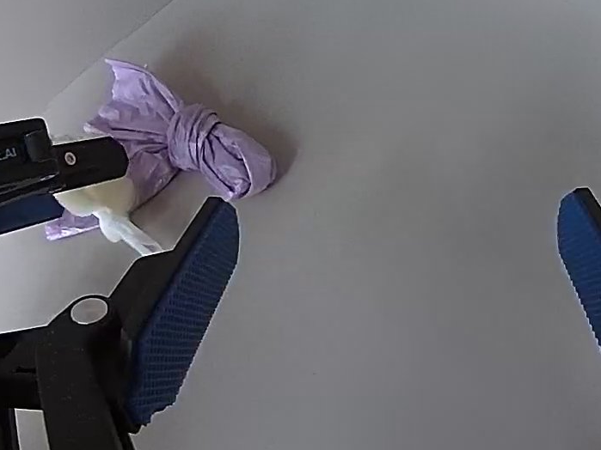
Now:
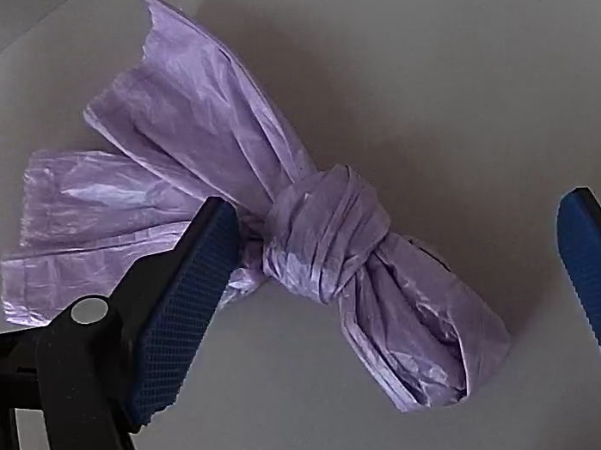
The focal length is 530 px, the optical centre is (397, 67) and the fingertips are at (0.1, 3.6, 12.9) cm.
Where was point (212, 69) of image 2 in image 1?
[175, 110]
